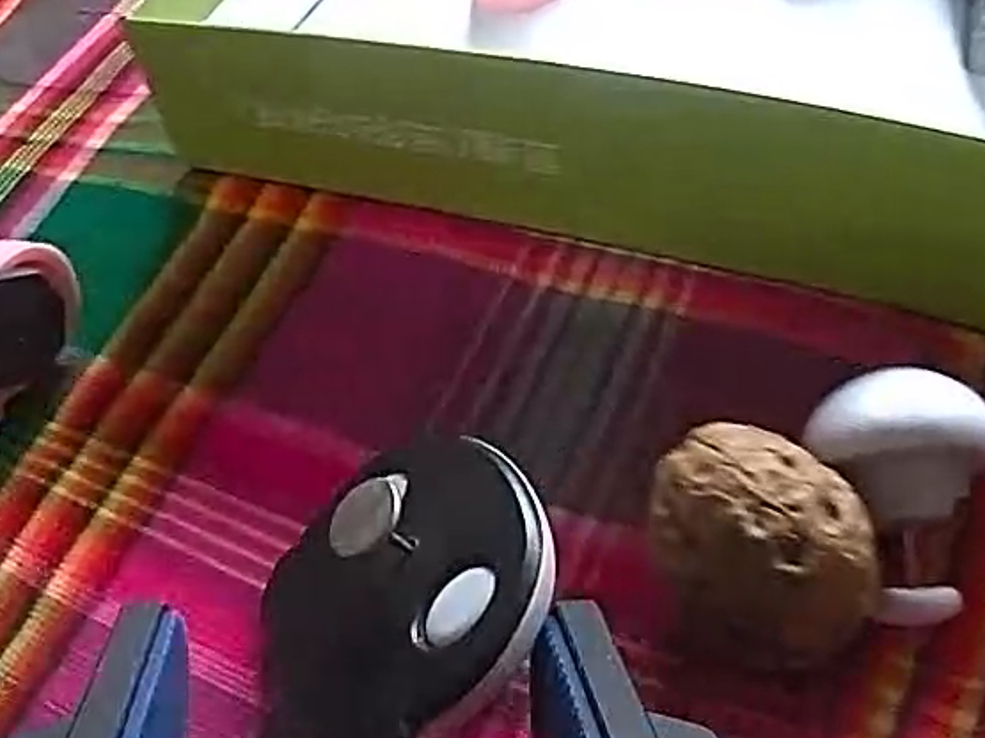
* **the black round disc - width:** 3.9 centimetres
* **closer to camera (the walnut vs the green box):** the walnut
